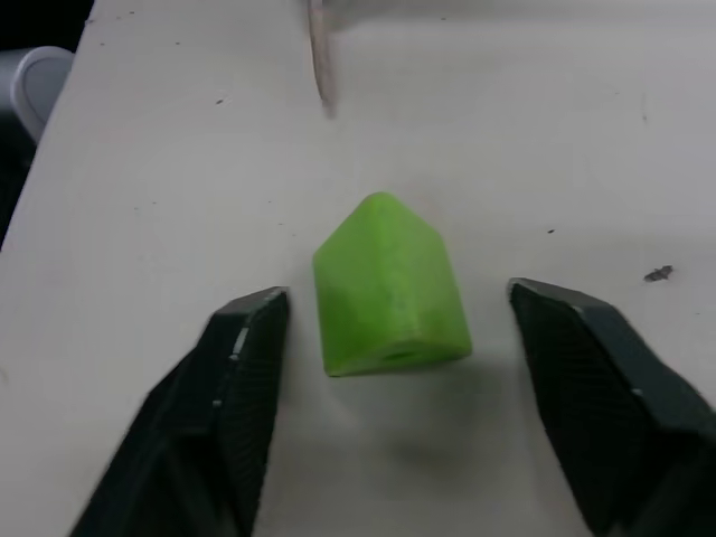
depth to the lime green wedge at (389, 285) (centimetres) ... 7.5
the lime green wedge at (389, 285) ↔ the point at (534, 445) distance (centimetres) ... 4.4
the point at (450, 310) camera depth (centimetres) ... 8.9
